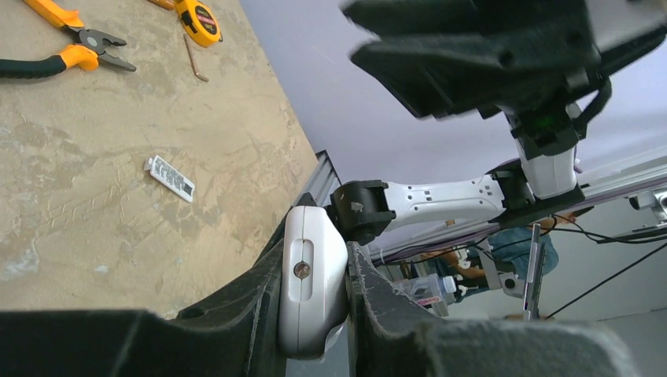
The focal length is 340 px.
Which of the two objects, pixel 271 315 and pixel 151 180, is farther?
pixel 151 180

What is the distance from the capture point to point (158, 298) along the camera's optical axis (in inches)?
10.91

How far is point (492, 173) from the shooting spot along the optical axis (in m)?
0.553

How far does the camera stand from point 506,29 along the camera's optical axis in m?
0.193

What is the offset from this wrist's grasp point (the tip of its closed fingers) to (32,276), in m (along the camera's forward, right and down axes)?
(0.056, -0.179, 0.028)

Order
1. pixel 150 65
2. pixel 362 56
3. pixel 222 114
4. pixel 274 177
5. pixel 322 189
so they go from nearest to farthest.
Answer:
1. pixel 362 56
2. pixel 150 65
3. pixel 222 114
4. pixel 274 177
5. pixel 322 189

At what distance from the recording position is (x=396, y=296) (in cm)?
8.6

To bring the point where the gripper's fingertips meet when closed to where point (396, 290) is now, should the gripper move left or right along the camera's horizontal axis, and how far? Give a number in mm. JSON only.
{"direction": "right", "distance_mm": 24}

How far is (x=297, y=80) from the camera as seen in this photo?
72.8 cm

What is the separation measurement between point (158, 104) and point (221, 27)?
251 mm

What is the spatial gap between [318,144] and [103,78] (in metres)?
0.515

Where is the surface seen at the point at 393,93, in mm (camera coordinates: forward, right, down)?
(205, 33, -60)

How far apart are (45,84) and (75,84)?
2.5 centimetres

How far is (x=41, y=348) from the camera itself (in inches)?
1.21

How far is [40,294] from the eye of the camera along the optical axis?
0.673ft

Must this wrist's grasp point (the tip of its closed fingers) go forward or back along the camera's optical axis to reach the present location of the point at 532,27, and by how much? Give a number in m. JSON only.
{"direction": "forward", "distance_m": 0.031}

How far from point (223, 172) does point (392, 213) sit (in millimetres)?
230

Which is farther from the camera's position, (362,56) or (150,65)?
(150,65)

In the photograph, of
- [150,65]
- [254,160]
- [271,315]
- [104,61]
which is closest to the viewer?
[271,315]

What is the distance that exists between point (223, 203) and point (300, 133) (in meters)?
0.341

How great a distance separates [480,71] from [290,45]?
58.5 centimetres

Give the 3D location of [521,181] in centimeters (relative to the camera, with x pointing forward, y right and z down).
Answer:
(51.8, 28.1, -1.5)

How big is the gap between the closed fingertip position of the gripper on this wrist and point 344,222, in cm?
31.5

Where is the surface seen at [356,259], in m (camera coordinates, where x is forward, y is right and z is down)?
(0.117, 0.006, 0.024)

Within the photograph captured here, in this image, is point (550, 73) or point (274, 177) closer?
point (550, 73)

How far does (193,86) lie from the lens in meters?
0.417

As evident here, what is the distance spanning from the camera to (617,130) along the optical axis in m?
0.715
